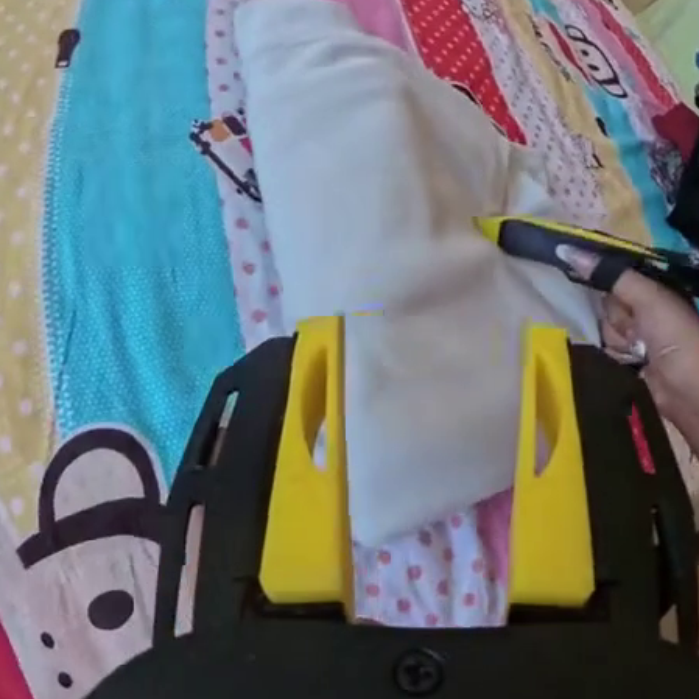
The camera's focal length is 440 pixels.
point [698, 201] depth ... 50.8 centimetres
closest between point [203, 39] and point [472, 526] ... Point [472, 526]
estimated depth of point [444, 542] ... 26.5 centimetres
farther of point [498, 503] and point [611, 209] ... Point [611, 209]
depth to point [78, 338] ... 22.8 centimetres
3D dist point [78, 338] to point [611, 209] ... 59.4 centimetres
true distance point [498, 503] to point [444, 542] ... 5.1 centimetres
